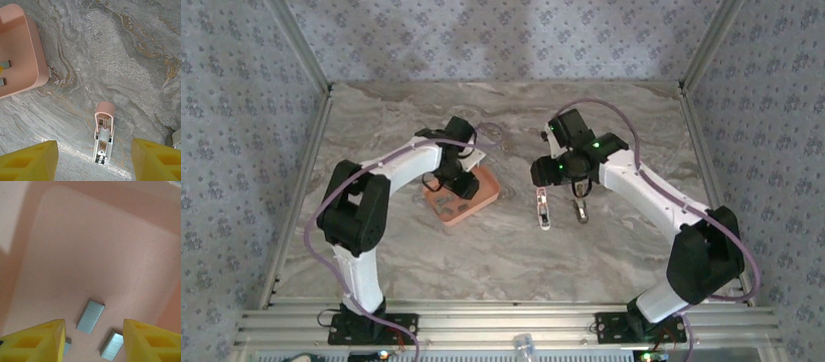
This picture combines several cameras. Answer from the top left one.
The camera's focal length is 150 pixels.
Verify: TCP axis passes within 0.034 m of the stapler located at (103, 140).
No.
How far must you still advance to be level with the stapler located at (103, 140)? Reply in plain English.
Measured along the approach axis, the fingertips are short of the stapler located at (103, 140) by 0.092 m.
